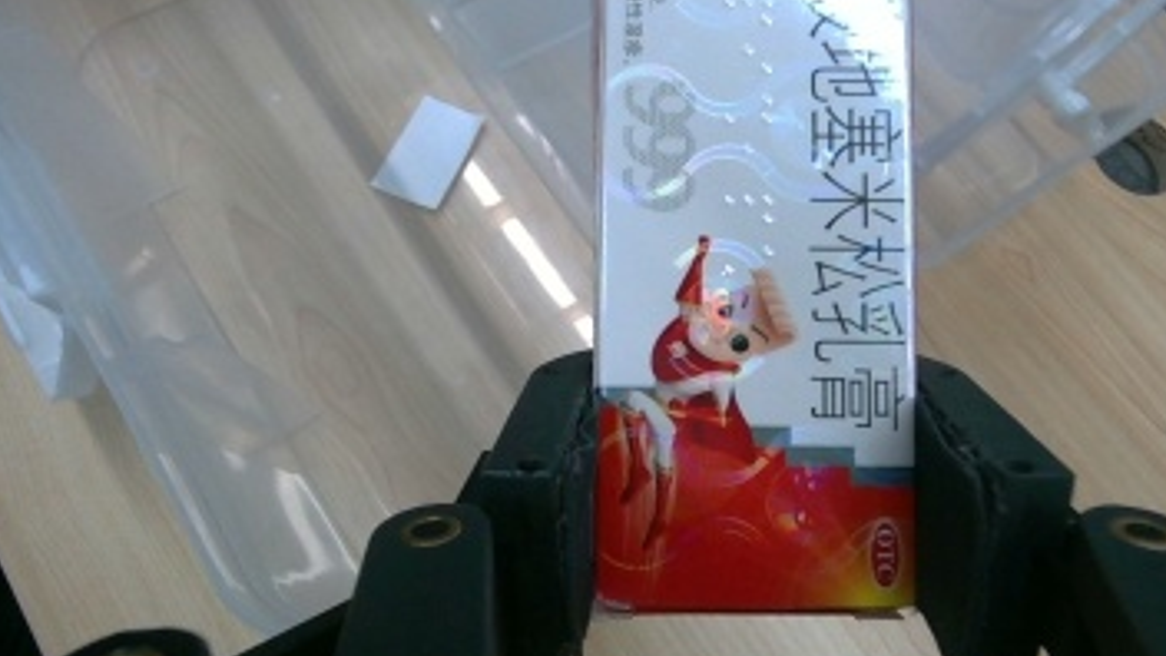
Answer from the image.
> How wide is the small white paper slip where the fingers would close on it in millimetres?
31 millimetres.
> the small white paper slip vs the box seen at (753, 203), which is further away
The small white paper slip.
